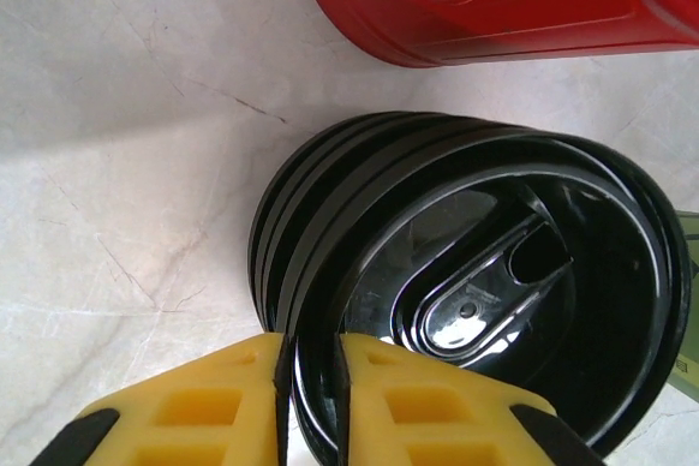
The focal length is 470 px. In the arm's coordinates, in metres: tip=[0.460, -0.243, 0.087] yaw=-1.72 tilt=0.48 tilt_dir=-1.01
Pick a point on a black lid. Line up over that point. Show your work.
Black lid: at (472, 285)
Going straight down, the gripper lands at: (311, 357)
Offset right in the picture ~ 0.047 m
Offset up in the picture ~ 0.005 m
Picture right, in the arm's axes = (cos(yaw), sin(yaw)) = (cos(-1.72), sin(-1.72)) = (-0.149, -0.989)
Picture up, in the arm's axes = (-sin(yaw), cos(yaw)) = (0.989, -0.149)
Move = offset right * picture right + offset up * picture up = 0.047 * (-0.149, -0.989) + 0.005 * (0.989, -0.149) = (-0.002, -0.047) m
Target = tip + move = (0.460, -0.243) + (-0.002, -0.047) = (0.458, -0.290) m
Distance to move = sqrt((-0.002)**2 + (-0.047)**2) = 0.047 m
Lined up to begin with (within 0.02 m)? 0.047 >= 0.02, so no
